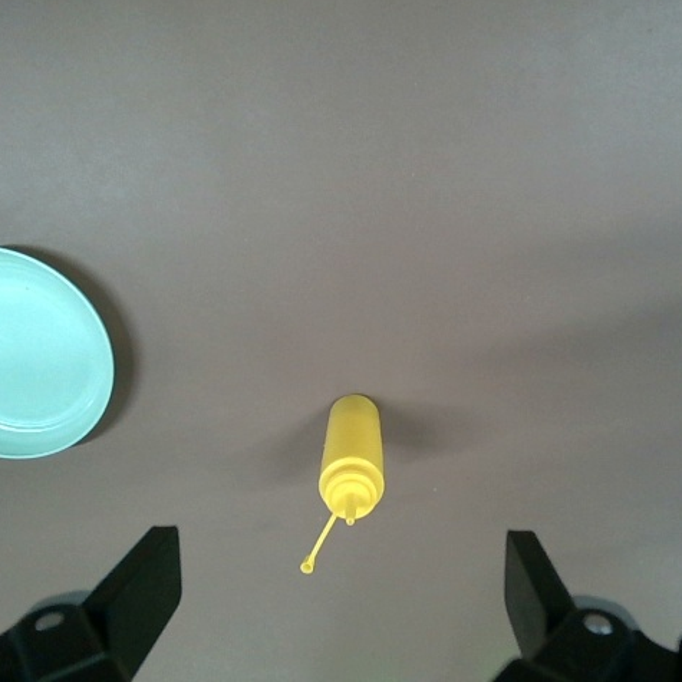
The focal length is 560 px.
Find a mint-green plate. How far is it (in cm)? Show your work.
Pixel: (17, 369)
Edges: (17, 253), (17, 457)
Apparent span = 457 - 253 = 204 px
Real span ≈ 19.2 cm
Distance from the camera = focal length · real span / apparent span = 560 · 19.2 / 204 = 52.7 cm
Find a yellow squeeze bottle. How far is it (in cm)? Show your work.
Pixel: (353, 451)
Edges: (319, 481), (381, 493)
Apparent span = √((381 - 319)² + (493 - 481)²) = 63 px
Real span ≈ 4.7 cm
Distance from the camera = focal length · real span / apparent span = 560 · 4.7 / 63 = 41.8 cm
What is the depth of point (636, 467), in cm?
56.1
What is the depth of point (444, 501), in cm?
56.8
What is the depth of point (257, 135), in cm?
46.9
